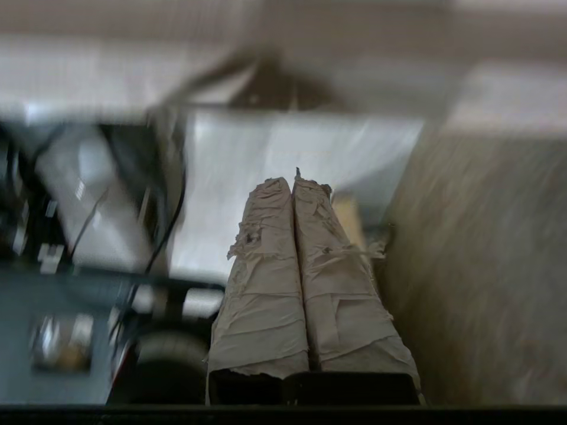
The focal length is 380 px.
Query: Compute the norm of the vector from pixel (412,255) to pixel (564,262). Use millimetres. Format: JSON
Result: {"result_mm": 341}
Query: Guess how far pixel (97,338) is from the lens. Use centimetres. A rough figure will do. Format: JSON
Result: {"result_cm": 32}
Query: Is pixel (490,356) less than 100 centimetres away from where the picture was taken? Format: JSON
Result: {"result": true}
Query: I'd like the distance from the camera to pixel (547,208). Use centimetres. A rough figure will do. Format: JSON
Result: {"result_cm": 43}
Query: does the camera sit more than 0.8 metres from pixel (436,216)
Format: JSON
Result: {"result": false}
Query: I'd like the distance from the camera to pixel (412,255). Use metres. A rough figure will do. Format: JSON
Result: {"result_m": 0.74}
